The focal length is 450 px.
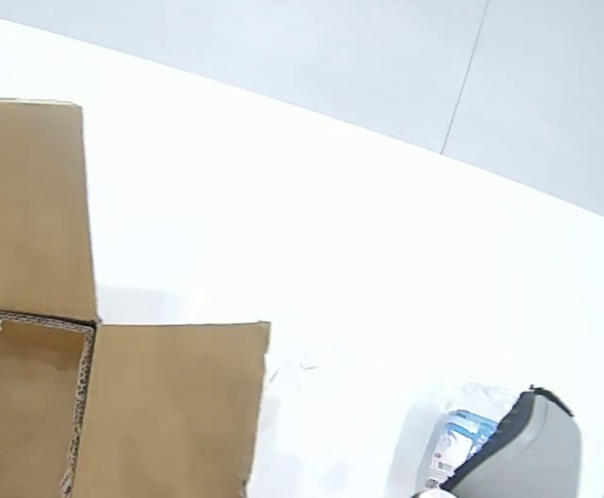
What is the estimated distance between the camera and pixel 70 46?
0.502 m

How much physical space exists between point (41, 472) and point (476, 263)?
18.20 inches

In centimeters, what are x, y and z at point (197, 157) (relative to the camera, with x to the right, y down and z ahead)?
(-10.6, -9.0, 48.0)

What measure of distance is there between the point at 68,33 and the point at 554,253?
127.1 cm

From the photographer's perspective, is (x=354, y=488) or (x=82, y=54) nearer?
(x=354, y=488)

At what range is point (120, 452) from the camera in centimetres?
22.4

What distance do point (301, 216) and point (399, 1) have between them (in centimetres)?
115.5

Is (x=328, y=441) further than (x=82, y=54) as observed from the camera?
No

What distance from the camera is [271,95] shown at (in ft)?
4.153

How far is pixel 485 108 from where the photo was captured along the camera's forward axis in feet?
4.477

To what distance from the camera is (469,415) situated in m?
0.402

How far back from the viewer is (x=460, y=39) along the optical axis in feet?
4.641

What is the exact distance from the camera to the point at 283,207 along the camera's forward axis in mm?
478

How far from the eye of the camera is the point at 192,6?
1.309 m

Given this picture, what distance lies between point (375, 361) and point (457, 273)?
0.118m

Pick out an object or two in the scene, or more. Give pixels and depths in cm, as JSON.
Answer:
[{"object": "white round-cornered table", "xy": [427, 234], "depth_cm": 49.4}]

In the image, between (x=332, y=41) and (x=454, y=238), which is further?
(x=332, y=41)

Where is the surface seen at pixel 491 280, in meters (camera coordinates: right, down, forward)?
(0.178, 0.037, 0.491)
